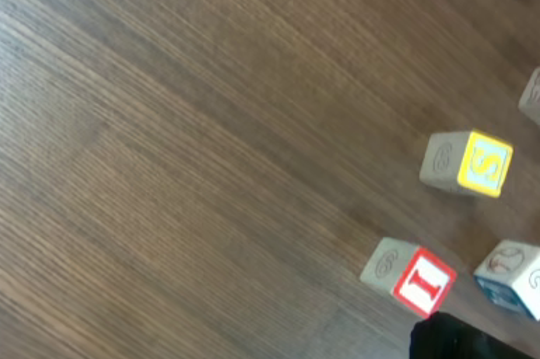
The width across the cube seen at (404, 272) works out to 29 millimetres.
